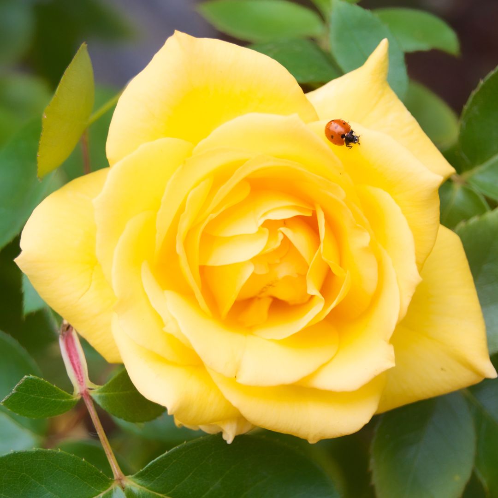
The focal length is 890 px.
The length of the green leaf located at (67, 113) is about 3.1 centimetres.
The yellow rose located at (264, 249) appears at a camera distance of 18.0 centimetres.
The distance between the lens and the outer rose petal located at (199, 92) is 17.7 centimetres.
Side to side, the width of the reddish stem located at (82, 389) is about 0.4 centimetres.
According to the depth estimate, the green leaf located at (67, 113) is 19.8 centimetres from the camera.
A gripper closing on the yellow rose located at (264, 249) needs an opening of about 8.7 centimetres.
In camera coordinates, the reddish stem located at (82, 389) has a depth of 20.2 centimetres.
